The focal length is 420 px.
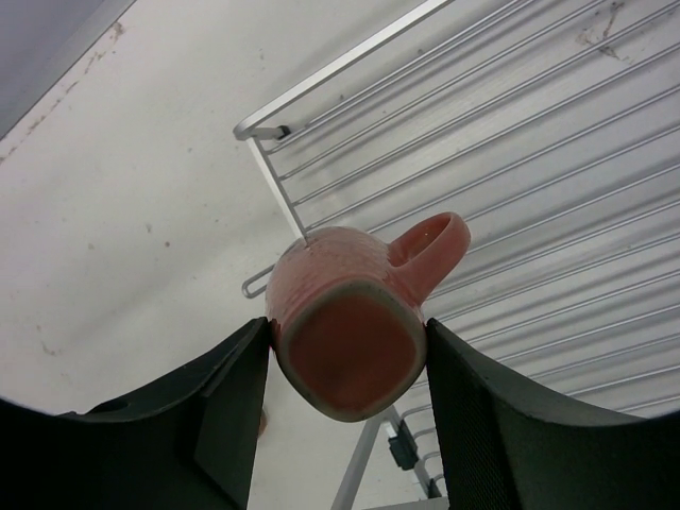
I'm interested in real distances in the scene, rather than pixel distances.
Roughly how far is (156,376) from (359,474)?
35.1 centimetres

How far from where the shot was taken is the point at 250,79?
0.39 metres

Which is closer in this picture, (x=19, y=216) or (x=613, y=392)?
(x=613, y=392)

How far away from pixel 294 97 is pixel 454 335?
214 millimetres

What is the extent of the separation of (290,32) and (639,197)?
0.32m

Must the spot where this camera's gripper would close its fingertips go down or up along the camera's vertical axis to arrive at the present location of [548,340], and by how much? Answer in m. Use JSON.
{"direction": "down", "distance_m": 0.053}

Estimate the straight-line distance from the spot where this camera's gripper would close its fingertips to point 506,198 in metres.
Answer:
0.25

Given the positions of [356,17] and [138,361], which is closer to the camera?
[356,17]

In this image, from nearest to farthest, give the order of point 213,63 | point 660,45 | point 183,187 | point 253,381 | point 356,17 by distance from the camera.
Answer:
1. point 253,381
2. point 660,45
3. point 356,17
4. point 213,63
5. point 183,187

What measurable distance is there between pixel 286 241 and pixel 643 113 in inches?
12.49

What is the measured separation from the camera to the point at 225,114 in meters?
0.40

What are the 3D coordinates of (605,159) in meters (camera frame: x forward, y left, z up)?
(0.323, -0.200, 0.080)

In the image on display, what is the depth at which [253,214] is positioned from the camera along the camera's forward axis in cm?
42.0

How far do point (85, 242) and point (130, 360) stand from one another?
0.509ft

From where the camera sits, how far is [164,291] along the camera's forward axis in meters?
0.48

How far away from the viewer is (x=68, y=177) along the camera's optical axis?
473mm

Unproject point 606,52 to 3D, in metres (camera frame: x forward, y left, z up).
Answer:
(0.305, -0.190, 0.155)

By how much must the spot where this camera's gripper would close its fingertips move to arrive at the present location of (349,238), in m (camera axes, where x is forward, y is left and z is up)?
(0.017, -0.002, 0.027)

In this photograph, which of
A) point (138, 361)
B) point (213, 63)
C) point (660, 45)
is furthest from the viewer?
point (138, 361)

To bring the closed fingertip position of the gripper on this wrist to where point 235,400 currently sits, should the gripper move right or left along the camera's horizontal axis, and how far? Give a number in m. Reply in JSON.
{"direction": "left", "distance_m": 0.027}

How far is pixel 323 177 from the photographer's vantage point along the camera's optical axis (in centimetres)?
39.0

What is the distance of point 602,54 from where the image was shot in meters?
0.31

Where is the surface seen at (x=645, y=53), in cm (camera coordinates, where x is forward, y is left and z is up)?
(29.9, -21.5, 15.1)

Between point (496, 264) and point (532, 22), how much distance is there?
7.52 inches

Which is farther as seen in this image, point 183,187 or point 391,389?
point 183,187

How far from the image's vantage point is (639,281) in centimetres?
33.9

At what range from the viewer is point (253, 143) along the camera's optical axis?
0.32m
